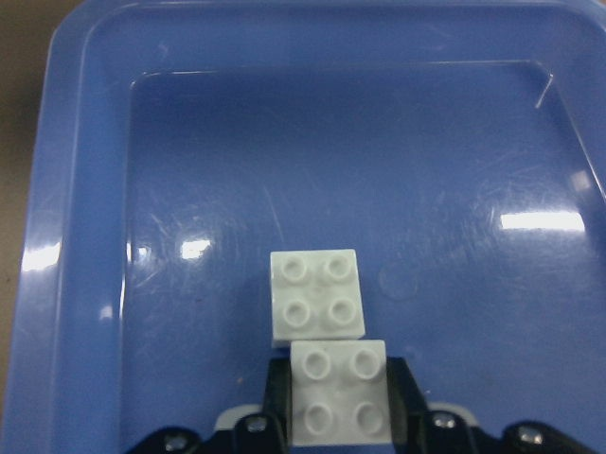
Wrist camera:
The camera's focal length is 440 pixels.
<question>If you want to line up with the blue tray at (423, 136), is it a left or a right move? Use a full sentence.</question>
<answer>To grasp the blue tray at (423, 136), the jaws have to slide right.</answer>
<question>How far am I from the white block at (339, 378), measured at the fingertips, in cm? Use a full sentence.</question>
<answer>The white block at (339, 378) is located 1.7 centimetres from the end effector's fingertips.</answer>
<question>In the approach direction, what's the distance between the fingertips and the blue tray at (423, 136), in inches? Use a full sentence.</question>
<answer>The remaining forward travel before the fingers are even with the blue tray at (423, 136) is 2.5 inches.</answer>
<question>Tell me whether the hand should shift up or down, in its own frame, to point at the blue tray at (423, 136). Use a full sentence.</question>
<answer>To aim directly at the blue tray at (423, 136), the end effector must shift, in its own frame, up.</answer>
